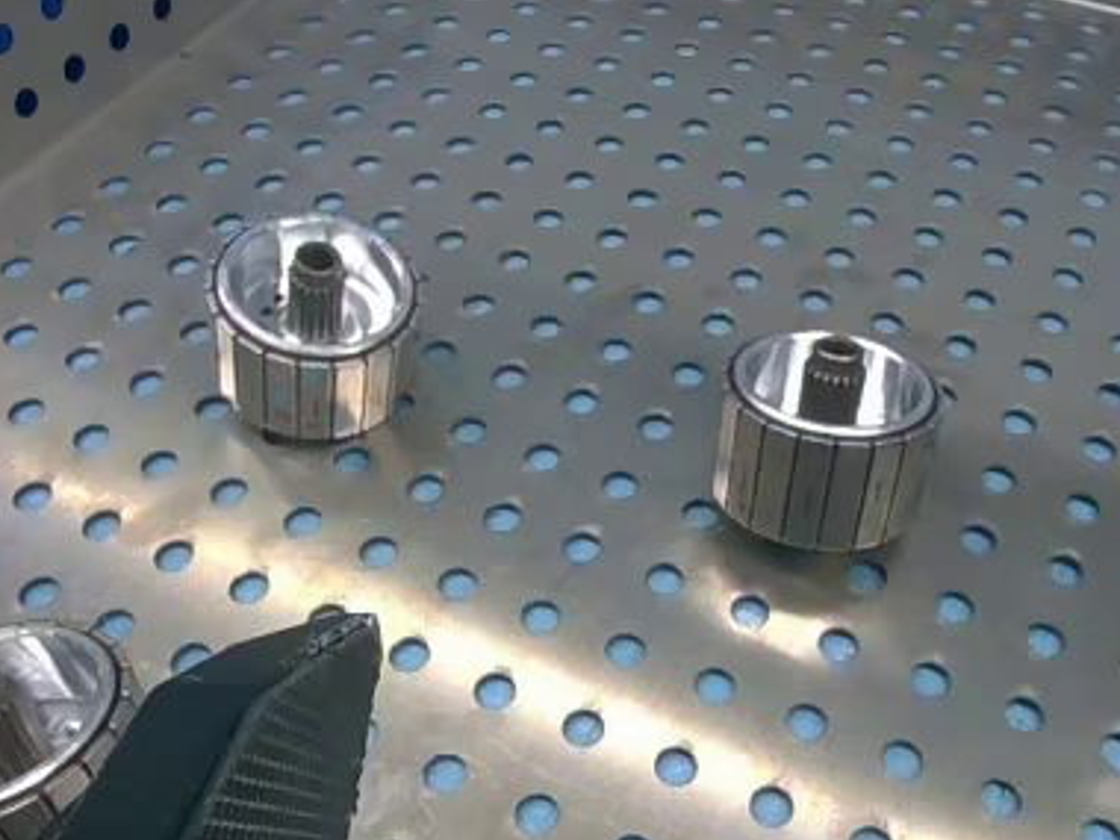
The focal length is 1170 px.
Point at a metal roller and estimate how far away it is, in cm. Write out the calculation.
Position in the image: (832, 417)
Endpoints: (814, 550), (841, 333)
Size in the image = √((841 - 814)² + (550 - 333)²) = 219 px
True size ≈ 3.9 cm
Depth = focal length · true size / size in the image = 1170 · 3.9 / 219 = 20.8 cm
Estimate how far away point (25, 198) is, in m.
0.267
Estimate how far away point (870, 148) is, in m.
0.291
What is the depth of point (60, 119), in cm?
27.9
